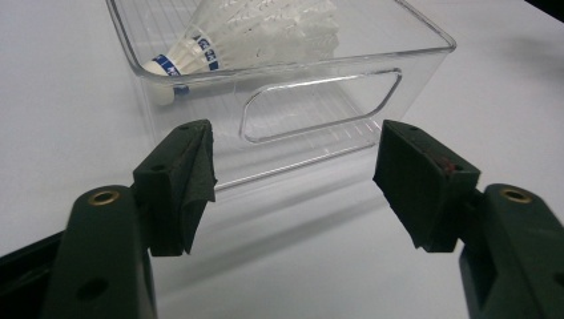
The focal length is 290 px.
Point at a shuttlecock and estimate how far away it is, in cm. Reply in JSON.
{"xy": [245, 33], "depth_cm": 17.1}
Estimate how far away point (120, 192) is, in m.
0.072
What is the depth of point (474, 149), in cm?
22.4
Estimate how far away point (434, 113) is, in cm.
24.3
